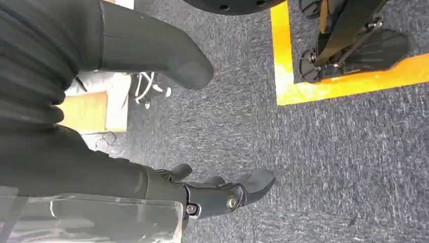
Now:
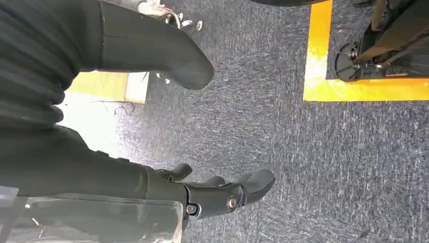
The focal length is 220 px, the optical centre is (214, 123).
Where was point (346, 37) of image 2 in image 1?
[305, 44]
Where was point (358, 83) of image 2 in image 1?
[323, 83]
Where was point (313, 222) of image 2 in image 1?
[305, 219]
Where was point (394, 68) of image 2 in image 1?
[349, 66]
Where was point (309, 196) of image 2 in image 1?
[297, 195]
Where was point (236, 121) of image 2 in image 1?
[219, 135]
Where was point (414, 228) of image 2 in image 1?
[393, 206]
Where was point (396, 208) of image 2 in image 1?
[375, 190]
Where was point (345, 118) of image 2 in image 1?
[317, 116]
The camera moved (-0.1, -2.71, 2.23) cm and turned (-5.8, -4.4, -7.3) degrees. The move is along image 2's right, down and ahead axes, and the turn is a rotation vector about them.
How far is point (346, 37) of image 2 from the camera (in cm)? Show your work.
In image 1: (305, 44)
Lens distortion: small
Corrected for the turn = (305, 44) rotated by (5.8, 4.4, 7.3) degrees = (341, 29)
Shift in y = 29 - 37 = -8 px, too small to triangulate
Depth by eye: about 55.2 cm
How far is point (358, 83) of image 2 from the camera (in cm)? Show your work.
In image 1: (323, 83)
Lens distortion: small
Corrected for the turn = (323, 83) rotated by (5.8, 4.4, 7.3) degrees = (354, 74)
Shift in y = 74 - 83 = -9 px, too small to triangulate
Depth by eye: about 52.3 cm
